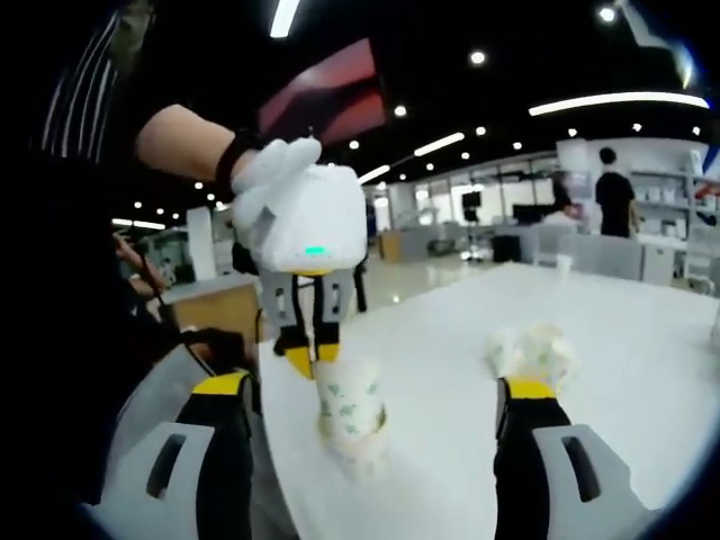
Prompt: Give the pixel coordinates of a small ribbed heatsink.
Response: Not in this picture

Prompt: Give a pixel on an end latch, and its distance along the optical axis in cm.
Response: No end latch visible

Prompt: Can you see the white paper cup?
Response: Yes

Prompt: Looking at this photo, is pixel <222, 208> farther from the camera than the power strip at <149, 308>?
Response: Not in this picture

